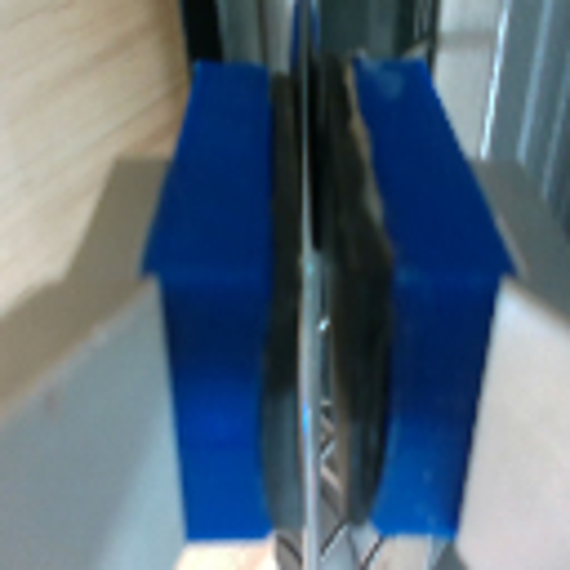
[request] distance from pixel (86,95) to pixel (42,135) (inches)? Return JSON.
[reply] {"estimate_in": 0.6}
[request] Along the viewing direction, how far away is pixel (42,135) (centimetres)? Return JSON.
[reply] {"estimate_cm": 14.8}
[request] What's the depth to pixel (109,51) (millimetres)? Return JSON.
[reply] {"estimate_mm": 150}
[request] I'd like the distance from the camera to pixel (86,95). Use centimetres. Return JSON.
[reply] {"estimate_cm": 15.1}
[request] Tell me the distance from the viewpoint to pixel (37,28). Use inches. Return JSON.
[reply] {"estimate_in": 5.3}
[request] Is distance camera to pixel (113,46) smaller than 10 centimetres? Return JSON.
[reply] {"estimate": false}
